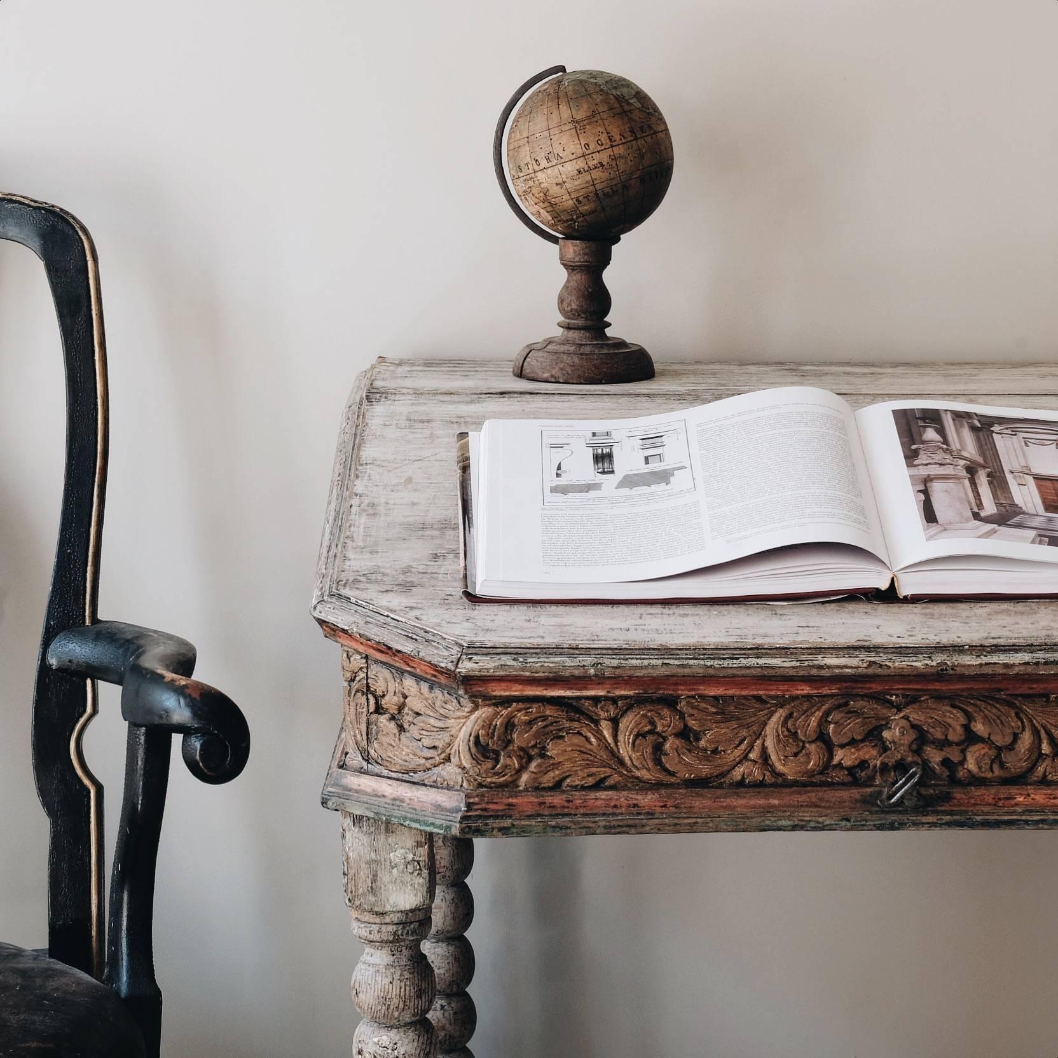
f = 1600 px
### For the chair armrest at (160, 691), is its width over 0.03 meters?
yes

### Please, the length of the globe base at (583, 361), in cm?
10.8 centimeters

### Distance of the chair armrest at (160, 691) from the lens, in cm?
100.0 centimeters

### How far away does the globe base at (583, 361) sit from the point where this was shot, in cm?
124.4 centimeters

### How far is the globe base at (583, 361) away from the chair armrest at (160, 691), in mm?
433 millimeters

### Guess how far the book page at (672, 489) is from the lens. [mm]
988 millimeters

